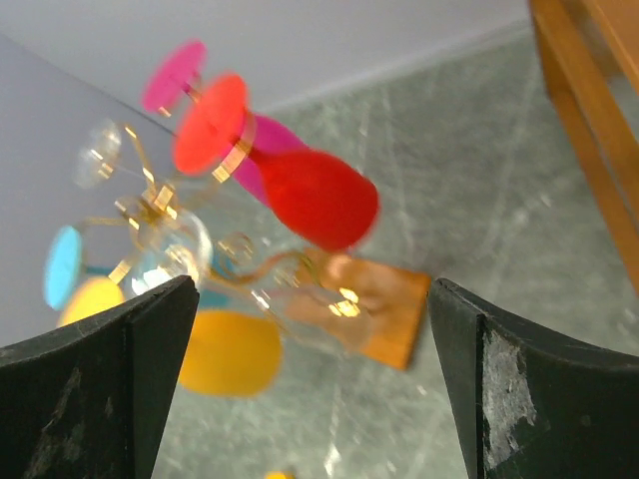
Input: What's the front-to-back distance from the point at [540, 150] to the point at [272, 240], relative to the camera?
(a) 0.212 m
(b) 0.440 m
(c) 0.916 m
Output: a
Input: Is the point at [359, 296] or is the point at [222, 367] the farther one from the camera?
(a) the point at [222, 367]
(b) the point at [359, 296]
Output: b
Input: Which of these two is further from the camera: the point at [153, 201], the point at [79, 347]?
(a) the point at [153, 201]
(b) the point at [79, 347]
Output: a
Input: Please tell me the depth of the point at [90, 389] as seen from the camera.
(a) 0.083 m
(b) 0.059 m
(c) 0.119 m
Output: a
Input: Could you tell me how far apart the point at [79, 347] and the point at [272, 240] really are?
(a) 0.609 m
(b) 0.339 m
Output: a
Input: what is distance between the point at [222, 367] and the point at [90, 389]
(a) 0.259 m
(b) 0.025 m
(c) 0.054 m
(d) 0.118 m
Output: a
